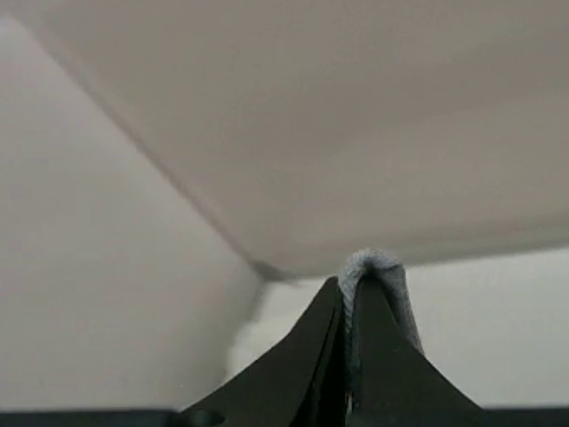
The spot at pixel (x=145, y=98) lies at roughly 96.6 cm from the camera.
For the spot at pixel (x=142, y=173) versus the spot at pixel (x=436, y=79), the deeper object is the spot at pixel (x=142, y=173).
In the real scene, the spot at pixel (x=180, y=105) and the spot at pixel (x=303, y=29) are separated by 26.4 cm, point to point.
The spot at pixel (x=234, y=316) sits 118.0 cm from the camera.
